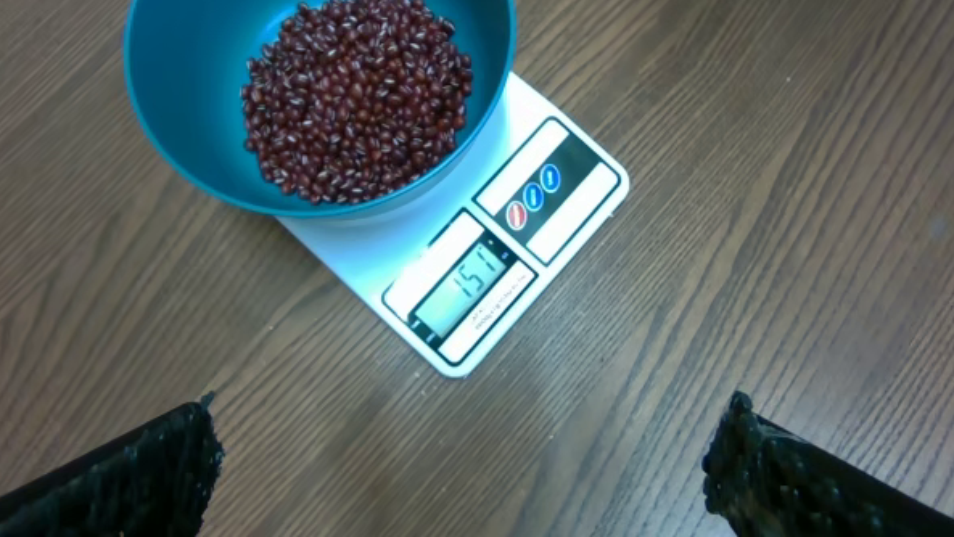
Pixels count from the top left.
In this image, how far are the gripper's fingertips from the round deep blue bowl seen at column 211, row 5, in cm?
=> 25.8
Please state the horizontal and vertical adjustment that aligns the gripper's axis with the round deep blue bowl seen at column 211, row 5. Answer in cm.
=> 13.0 left, 6.8 up
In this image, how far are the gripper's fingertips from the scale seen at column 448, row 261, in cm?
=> 18.9
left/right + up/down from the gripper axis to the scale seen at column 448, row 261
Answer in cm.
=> 1.4 left, 5.8 down
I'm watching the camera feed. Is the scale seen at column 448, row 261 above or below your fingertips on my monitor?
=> above
